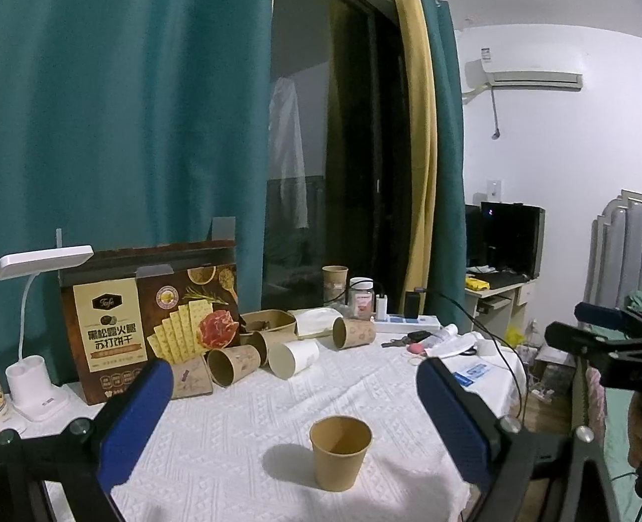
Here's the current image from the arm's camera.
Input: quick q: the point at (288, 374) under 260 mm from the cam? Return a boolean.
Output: False
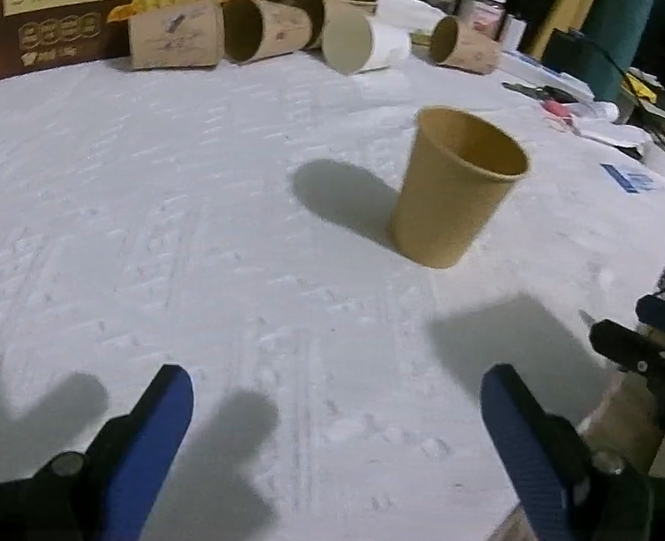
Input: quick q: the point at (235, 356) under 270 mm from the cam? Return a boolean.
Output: True
